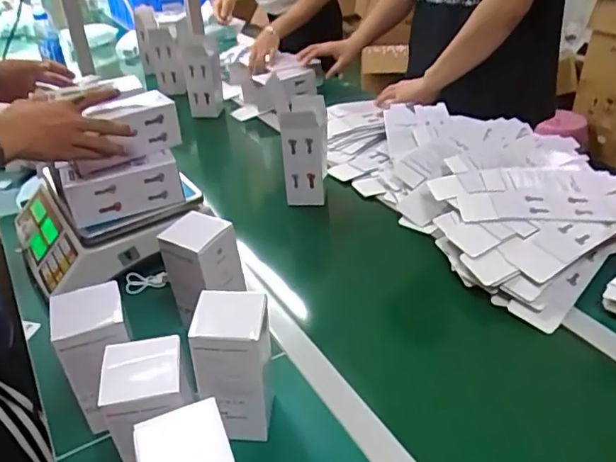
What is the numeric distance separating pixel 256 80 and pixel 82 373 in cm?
103.7

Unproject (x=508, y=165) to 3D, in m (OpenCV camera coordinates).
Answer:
(0.351, -0.115, 0.975)

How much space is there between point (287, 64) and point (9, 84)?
0.825m

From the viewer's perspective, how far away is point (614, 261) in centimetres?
86.4

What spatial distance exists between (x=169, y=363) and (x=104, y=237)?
34.2 cm

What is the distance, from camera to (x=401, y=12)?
61.59 inches

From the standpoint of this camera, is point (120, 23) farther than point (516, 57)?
Yes

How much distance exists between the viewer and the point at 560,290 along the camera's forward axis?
2.594 feet

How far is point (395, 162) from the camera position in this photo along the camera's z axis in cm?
105.9

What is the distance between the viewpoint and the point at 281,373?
719mm

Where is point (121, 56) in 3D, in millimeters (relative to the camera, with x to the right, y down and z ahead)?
(-654, -613, 1954)

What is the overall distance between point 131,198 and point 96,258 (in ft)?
0.344

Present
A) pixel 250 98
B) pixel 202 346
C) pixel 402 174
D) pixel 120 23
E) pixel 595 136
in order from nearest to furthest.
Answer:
pixel 202 346
pixel 402 174
pixel 250 98
pixel 120 23
pixel 595 136

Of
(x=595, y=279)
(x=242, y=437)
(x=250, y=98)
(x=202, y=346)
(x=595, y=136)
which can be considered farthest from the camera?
(x=595, y=136)

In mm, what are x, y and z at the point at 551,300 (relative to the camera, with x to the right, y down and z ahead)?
(339, 96, 777)

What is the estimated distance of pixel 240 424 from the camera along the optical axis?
624 mm

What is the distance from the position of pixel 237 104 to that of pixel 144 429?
1150 millimetres

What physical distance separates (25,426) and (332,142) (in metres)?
0.790

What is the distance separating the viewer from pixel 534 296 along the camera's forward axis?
2.559ft

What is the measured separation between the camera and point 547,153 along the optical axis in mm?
1037

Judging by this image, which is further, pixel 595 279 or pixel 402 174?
pixel 402 174

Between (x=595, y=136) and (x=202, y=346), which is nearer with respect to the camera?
(x=202, y=346)

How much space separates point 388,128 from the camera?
1.234m
